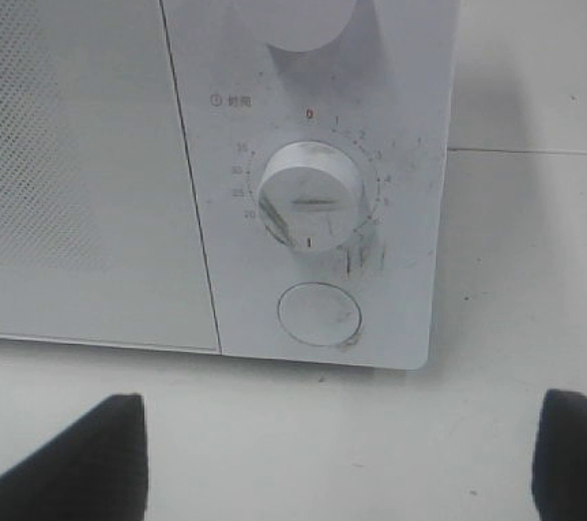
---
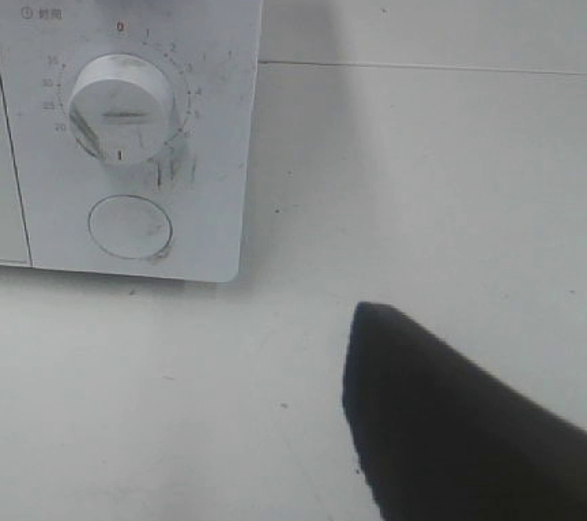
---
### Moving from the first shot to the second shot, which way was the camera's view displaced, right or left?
Right

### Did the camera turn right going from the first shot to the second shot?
Yes

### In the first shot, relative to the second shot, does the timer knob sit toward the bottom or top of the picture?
Bottom

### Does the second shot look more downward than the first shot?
Yes

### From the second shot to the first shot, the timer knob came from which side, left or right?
Left

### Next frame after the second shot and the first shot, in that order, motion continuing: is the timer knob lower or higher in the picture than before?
Lower

